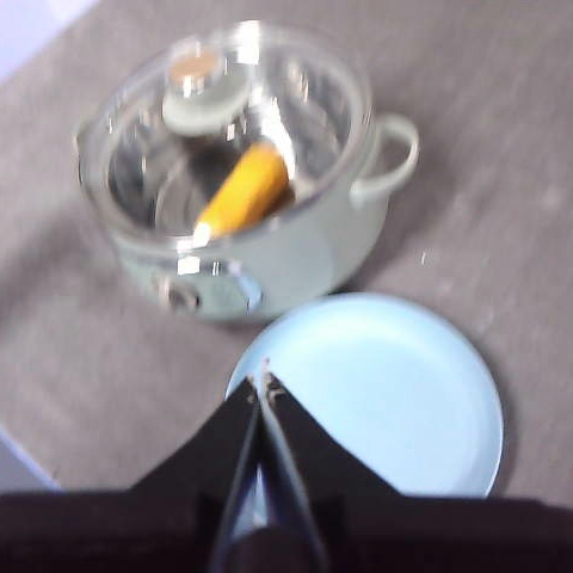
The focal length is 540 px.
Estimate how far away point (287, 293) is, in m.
0.421
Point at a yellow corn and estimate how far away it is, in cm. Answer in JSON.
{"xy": [256, 184], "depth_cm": 45.6}
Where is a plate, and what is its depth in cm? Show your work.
Location: (386, 375)
Edges: (276, 321), (500, 450)
Size in the image = √((500 − 276)² + (450 − 321)²) = 258 px
True size ≈ 18.7 cm
Depth = focal length × true size / size in the image = 540 × 18.7 / 258 = 39.1 cm
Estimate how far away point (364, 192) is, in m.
0.379
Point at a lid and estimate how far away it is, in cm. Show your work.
Location: (232, 88)
Edges: (80, 178), (369, 90)
Size in the image = √((369 − 80)² + (178 − 90)²) = 302 px
True size ≈ 23.8 cm
Depth = focal length × true size / size in the image = 540 × 23.8 / 302 = 42.6 cm
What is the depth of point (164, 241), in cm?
38.0
